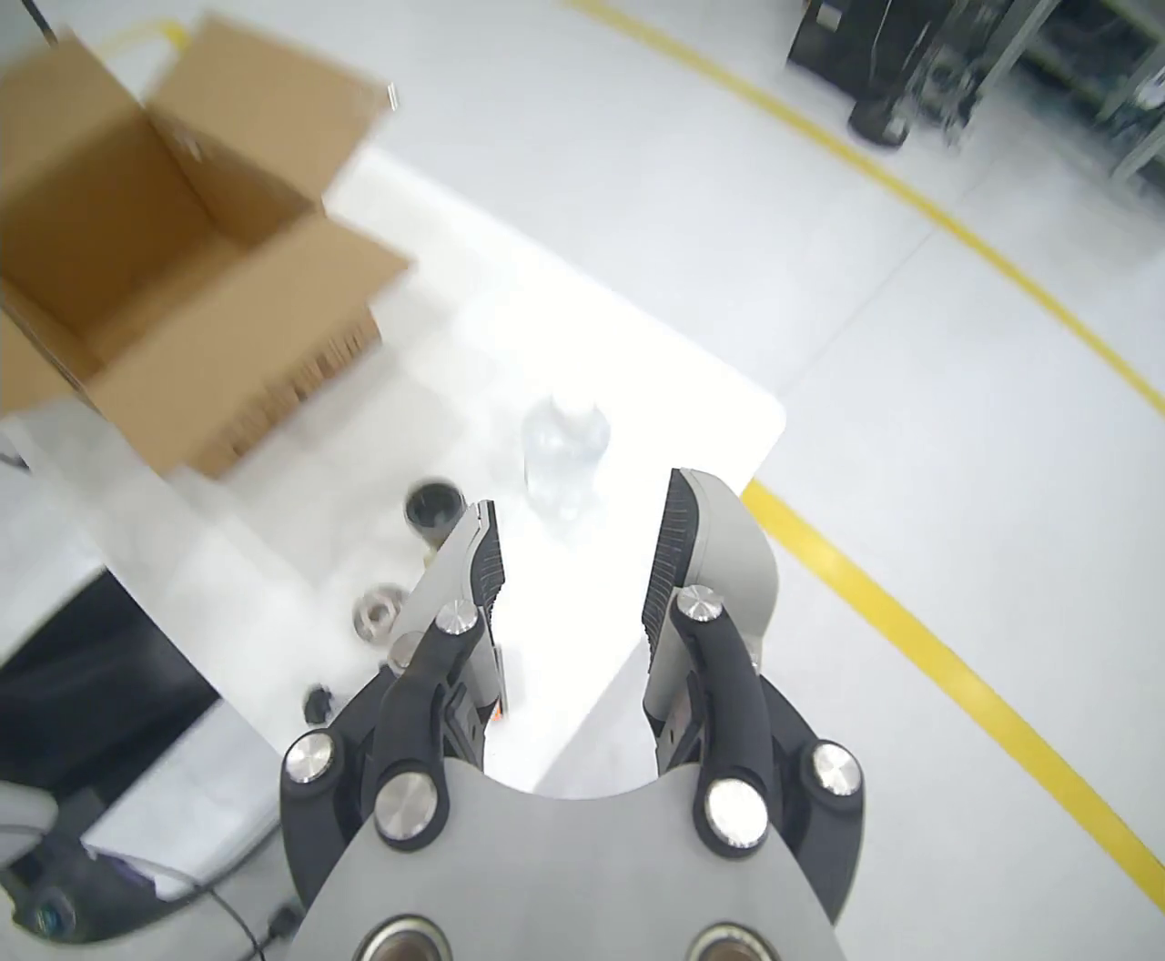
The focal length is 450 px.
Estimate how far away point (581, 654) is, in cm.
41.1
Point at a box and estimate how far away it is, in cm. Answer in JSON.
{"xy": [179, 278], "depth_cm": 52.8}
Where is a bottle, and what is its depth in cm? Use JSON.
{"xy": [564, 429], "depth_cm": 31.9}
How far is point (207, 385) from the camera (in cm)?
30.4
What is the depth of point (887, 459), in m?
1.232
